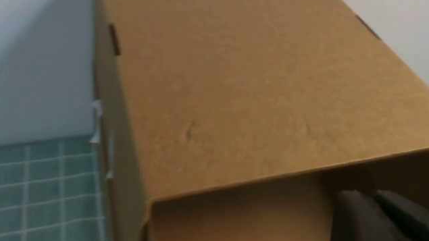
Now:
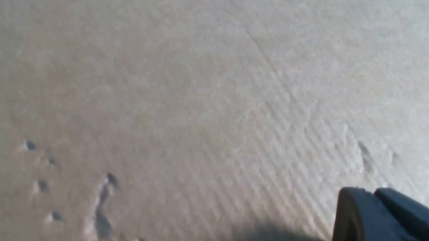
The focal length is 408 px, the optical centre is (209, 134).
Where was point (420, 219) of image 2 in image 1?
on the gripper
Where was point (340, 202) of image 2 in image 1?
on the gripper
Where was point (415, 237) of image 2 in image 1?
on the gripper
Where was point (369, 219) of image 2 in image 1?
on the gripper
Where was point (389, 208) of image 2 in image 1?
on the gripper
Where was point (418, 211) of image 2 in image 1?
on the gripper
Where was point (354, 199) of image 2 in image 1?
on the gripper
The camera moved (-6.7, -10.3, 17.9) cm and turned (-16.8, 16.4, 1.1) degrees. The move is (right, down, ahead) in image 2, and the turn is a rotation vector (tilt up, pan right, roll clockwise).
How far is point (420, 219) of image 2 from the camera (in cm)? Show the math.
In image 1: it moves with the camera, so can't triangulate
Depth by eye ≈ 9.0 cm
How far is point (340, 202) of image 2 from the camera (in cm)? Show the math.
In image 1: it moves with the camera, so can't triangulate
Depth by eye ≈ 10.9 cm
